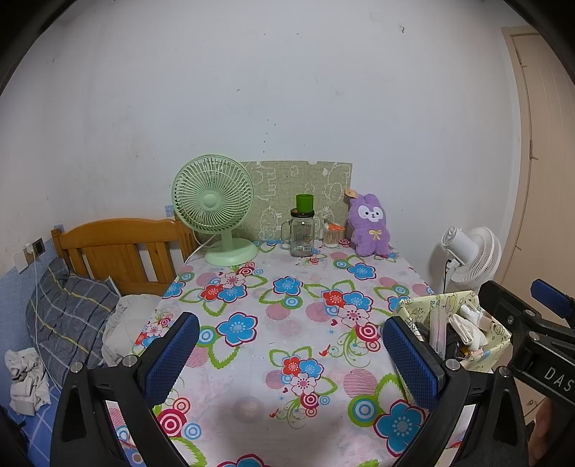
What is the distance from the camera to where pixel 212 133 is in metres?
0.63

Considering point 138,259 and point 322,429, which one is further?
point 138,259

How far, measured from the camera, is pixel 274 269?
61.4cm

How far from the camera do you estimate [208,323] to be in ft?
1.38

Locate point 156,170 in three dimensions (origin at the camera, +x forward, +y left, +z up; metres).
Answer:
(0.664, 0.489, 0.295)

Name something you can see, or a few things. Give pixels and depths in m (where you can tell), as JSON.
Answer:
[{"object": "glass jar", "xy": [303, 235]}, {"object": "small orange-topped container", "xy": [332, 235], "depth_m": 0.724}, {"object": "wooden headboard", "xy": [122, 248], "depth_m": 0.746}, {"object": "green desk fan", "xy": [216, 212], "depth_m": 0.522}, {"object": "fabric storage box", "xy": [453, 331], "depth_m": 0.287}, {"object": "white floor fan", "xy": [471, 255], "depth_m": 0.657}]

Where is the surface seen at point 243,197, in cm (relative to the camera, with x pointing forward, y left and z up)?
(53.2, 11.4, 13.5)

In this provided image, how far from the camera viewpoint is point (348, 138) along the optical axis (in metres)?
0.66

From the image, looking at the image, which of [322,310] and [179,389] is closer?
[179,389]

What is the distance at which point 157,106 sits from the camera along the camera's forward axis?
0.56m

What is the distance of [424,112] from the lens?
0.61 metres

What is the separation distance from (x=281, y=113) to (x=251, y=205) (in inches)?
13.41

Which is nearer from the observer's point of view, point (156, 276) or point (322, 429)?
point (322, 429)

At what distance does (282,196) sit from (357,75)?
52.3 cm

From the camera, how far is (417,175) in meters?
0.72

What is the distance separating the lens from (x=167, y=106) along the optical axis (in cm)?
56.4

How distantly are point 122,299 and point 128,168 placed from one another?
49.4cm

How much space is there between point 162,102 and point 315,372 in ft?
2.98
